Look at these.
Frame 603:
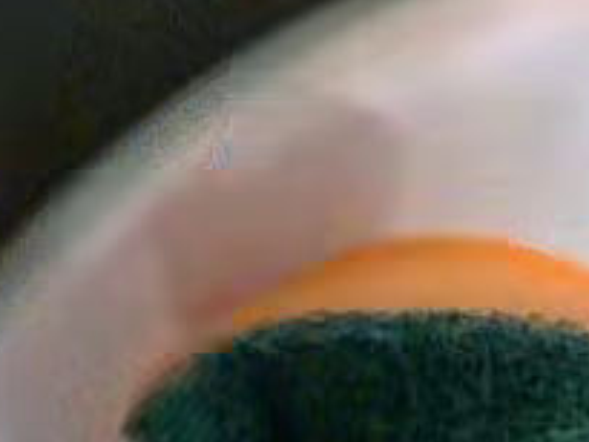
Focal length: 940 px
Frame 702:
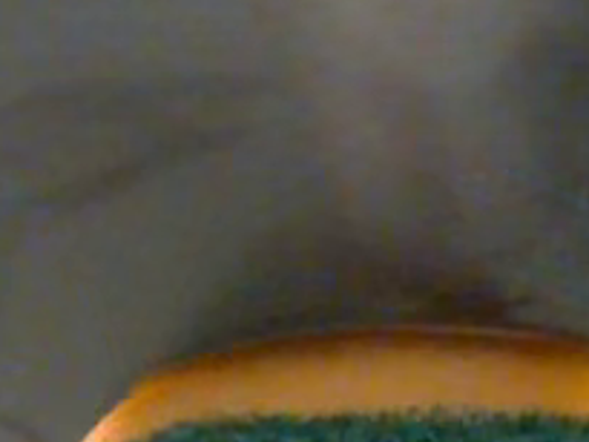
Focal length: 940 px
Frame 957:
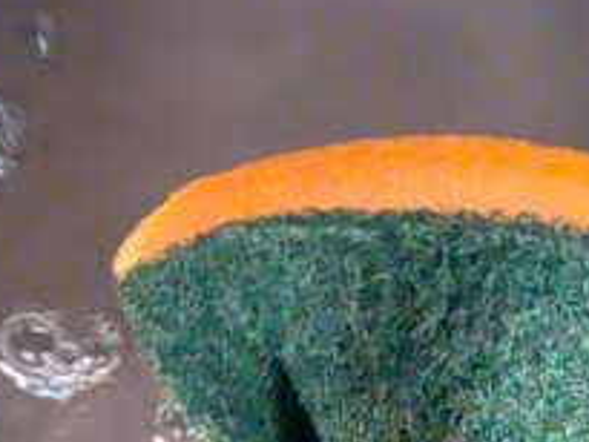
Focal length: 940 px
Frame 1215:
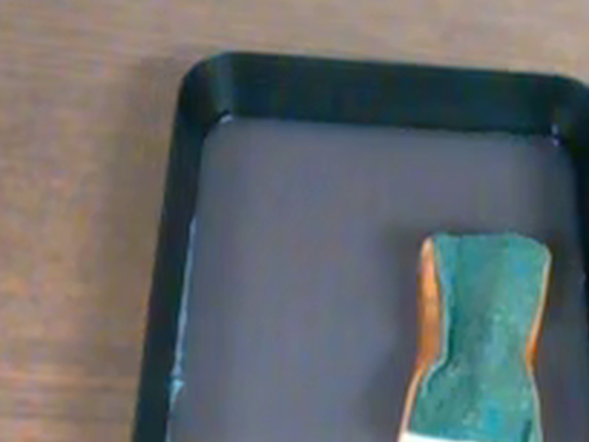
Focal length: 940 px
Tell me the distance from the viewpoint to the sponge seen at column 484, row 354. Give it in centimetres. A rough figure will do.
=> 35
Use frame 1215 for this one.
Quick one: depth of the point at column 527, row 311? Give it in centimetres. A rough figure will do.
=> 36
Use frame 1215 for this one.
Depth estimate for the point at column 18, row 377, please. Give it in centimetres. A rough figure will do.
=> 38
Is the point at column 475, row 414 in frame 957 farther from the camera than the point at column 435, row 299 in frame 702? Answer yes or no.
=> no
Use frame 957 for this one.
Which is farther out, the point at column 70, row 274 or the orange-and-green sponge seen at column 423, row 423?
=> point at column 70, row 274
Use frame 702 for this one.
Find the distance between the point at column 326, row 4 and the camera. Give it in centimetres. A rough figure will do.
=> 11
